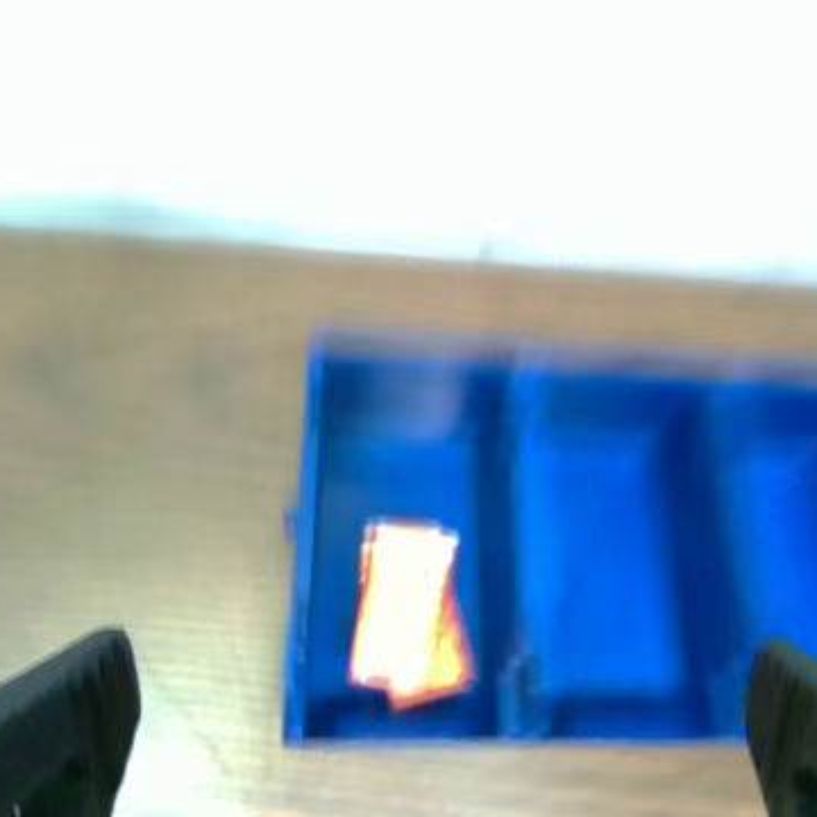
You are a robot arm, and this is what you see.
(1) How far off is the blue tray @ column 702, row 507 from the hand's fingertips in inches? Just the number.
Solution: 12.2
